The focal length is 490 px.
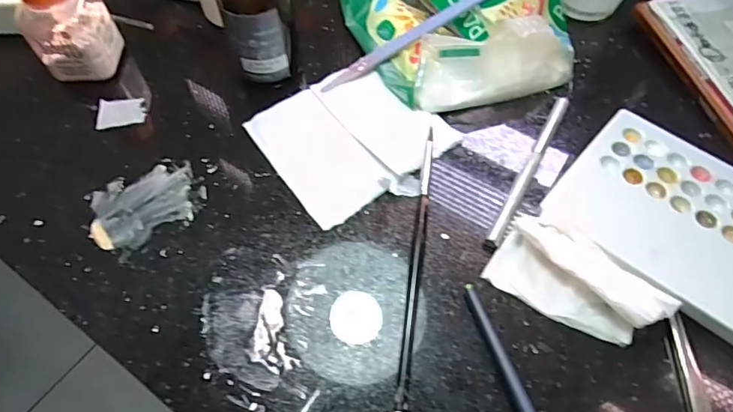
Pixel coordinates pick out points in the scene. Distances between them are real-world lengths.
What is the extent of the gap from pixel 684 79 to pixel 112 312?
369 mm

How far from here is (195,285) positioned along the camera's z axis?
253 millimetres

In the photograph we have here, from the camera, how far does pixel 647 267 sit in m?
0.245

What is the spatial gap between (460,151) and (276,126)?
115 millimetres

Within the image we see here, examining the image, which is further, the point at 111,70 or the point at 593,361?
the point at 111,70

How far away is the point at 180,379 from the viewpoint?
229 mm

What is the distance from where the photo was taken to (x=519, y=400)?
0.217 m

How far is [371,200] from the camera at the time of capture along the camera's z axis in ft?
0.913

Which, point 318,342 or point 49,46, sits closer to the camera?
point 318,342

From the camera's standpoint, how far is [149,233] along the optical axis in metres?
0.270

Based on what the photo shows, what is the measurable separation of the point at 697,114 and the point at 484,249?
0.565 ft

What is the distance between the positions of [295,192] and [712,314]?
219 millimetres

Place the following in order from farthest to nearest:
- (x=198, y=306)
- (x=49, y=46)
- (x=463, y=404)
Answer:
(x=49, y=46)
(x=198, y=306)
(x=463, y=404)

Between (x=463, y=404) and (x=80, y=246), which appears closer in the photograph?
(x=463, y=404)

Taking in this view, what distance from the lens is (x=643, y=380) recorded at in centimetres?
22.6

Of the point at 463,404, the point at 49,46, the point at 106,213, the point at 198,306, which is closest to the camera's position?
the point at 463,404

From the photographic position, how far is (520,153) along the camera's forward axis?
0.292m

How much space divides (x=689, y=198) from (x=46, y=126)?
381 mm

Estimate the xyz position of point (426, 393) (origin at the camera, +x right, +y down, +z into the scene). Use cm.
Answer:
(2.8, 8.6, 22.4)

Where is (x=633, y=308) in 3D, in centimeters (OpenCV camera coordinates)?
(12.3, 4.7, 22.5)

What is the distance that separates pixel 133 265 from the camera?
0.850 feet

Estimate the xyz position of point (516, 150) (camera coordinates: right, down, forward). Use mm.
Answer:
(90, -34, 294)

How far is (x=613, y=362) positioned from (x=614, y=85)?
0.612 ft
